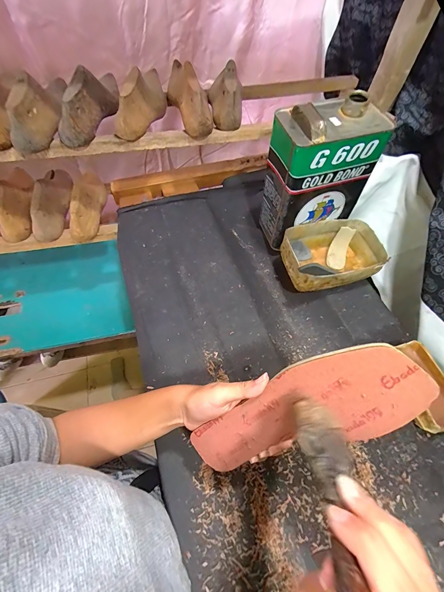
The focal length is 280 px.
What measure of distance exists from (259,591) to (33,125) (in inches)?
28.16

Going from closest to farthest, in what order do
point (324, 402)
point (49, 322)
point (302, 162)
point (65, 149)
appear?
point (324, 402) < point (302, 162) < point (65, 149) < point (49, 322)

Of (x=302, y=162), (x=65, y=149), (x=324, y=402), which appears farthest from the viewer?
(x=65, y=149)

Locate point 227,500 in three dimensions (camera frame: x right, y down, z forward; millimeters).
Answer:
(8, 267, 365)

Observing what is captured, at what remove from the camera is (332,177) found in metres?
0.472

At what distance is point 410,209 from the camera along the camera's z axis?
0.689m

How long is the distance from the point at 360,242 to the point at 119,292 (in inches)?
26.19

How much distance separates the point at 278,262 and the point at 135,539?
0.512 m

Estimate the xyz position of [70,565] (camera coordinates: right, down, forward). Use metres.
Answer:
(-0.100, 0.178, 0.185)

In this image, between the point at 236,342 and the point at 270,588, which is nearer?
the point at 270,588

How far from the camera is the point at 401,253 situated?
0.722 m

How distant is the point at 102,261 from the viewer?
892 millimetres

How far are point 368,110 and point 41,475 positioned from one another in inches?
24.46

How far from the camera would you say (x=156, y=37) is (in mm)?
808

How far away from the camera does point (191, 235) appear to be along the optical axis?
24.15 inches

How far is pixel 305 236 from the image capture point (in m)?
0.575

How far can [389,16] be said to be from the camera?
25.73 inches

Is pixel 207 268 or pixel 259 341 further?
pixel 207 268

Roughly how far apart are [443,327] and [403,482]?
340 mm

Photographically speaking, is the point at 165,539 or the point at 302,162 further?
the point at 302,162

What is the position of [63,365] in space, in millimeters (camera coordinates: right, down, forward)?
(-762, 335, 1348)

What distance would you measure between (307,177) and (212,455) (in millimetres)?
423

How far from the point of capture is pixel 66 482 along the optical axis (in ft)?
0.729
